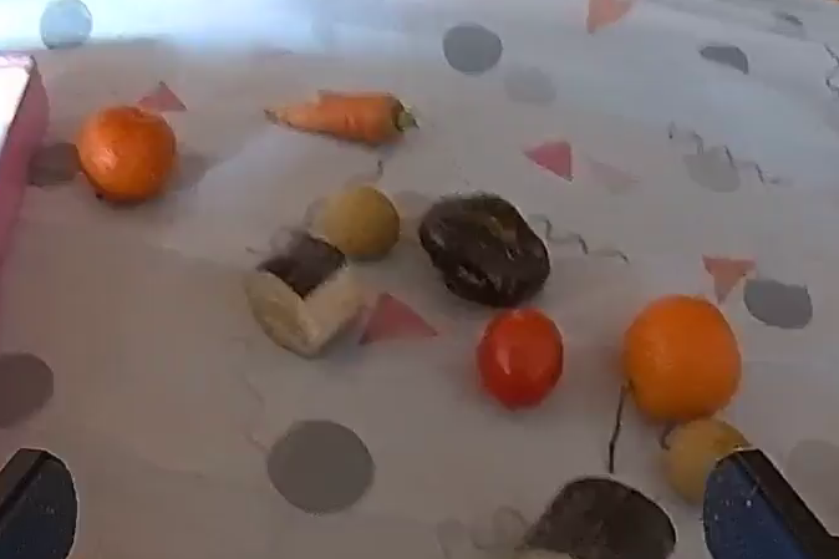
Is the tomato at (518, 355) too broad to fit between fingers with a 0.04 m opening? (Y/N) N.
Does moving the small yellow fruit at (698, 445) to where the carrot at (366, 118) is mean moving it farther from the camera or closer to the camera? Farther.
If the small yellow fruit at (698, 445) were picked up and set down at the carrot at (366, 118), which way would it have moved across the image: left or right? Left.
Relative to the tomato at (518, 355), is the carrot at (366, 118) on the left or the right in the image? Left.
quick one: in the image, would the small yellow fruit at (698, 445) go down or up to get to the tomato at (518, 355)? Up.
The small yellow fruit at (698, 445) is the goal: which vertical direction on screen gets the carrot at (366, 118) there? Down.
